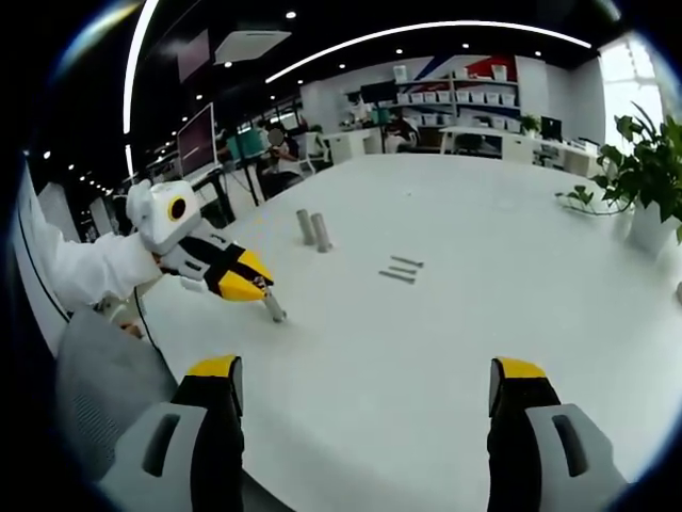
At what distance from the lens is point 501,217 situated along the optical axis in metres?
0.387

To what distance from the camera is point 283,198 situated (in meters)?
0.709

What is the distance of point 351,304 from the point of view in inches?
10.92

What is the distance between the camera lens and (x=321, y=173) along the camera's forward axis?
922 mm

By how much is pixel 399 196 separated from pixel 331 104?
588.0 centimetres

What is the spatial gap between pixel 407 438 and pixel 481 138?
4526 mm

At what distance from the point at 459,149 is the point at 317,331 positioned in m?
4.291

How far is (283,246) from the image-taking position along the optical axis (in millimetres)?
431

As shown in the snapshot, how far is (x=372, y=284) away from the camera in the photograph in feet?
0.985

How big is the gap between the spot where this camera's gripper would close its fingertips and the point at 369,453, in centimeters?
9.1

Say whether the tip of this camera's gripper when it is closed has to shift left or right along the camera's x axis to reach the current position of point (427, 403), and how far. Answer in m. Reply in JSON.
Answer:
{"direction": "right", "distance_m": 0.059}

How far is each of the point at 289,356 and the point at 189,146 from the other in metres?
0.945

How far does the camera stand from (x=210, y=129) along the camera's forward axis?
570 millimetres

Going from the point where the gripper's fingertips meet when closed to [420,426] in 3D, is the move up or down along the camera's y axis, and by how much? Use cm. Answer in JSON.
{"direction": "down", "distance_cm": 7.2}

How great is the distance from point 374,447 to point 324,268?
0.262 metres

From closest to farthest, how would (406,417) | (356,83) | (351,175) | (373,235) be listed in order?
1. (406,417)
2. (373,235)
3. (351,175)
4. (356,83)

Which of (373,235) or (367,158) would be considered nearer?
(373,235)

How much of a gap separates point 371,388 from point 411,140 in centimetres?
486.3

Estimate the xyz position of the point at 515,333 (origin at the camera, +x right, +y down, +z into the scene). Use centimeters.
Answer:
(17.3, 7.7, 19.0)

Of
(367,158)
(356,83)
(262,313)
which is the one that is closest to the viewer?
(262,313)

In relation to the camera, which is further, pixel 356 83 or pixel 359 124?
pixel 356 83

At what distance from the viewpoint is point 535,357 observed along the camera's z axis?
0.521 feet

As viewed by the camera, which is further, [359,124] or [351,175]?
[359,124]

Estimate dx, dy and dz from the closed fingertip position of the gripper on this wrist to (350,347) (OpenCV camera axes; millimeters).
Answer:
(-8, 27, 101)

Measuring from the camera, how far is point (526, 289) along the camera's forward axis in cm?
23.2

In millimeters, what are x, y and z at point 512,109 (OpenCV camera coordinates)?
(3234, -3119, 3005)

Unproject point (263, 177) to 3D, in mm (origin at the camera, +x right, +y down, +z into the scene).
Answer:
(-1015, -944, 2293)
